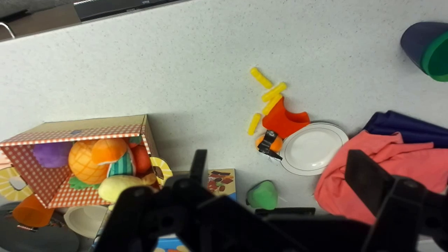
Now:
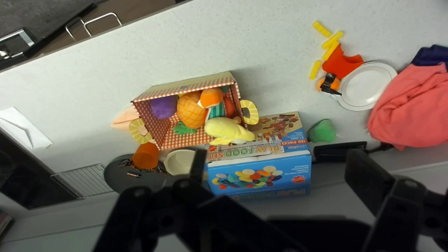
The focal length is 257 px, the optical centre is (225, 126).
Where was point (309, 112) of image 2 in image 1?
[248, 171]
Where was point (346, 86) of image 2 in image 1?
[290, 146]
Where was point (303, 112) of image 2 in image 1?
[242, 170]
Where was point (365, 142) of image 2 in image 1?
[313, 209]
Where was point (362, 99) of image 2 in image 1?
[309, 163]
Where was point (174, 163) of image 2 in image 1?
[81, 217]
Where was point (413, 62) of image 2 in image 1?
[366, 128]
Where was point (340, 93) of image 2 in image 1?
[280, 157]
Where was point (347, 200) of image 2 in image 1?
out of view
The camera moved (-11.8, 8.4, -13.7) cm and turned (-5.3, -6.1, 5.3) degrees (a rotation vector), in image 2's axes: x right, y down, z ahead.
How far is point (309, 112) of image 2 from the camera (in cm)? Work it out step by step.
In image 1: (248, 171)
Lens distortion: small
Corrected for the turn = (248, 171) rotated by (5.3, 6.1, -5.3) degrees = (279, 144)
Disparity in y = 144 - 112 = 32 px
Pixels from centre = 144 - 126 = 18 px
Depth = (focal length * move down - pixels from centre * move ahead) / disparity = (257 * 8.4 - 18 * (-13.7)) / 32 = (2158.8 - (-246.6)) / 32 = 2405.4 / 32 = 75.2 cm
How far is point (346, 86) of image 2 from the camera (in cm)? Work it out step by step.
In image 1: (290, 146)
Lens distortion: small
Corrected for the turn = (290, 146) rotated by (5.3, 6.1, -5.3) degrees = (320, 115)
Disparity in y = 115 - 86 = 29 px
Pixels from centre = 115 - 126 = -11 px
Depth = (focal length * move down - pixels from centre * move ahead) / disparity = (257 * 8.4 - (-11) * (-13.7)) / 29 = (2158.8 - 150.7) / 29 = 2008.1 / 29 = 69.2 cm
